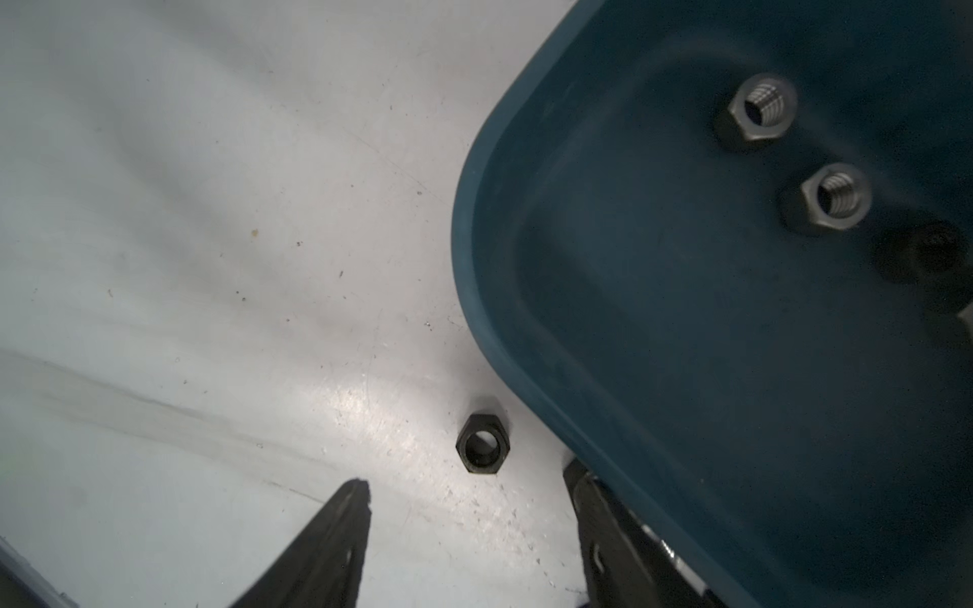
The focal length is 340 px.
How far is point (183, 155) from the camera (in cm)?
16.1
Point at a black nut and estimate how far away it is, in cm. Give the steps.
Pixel: (484, 442)
Opposite edges: (456, 443), (509, 443)
Size in pixels = 509 − 456 = 53 px
Physical size ≈ 2.2 cm
Depth = focal length × physical size ÷ size in pixels = 340 × 2.2 ÷ 53 = 14.1 cm
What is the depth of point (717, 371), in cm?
14.5
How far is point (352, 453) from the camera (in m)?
0.158
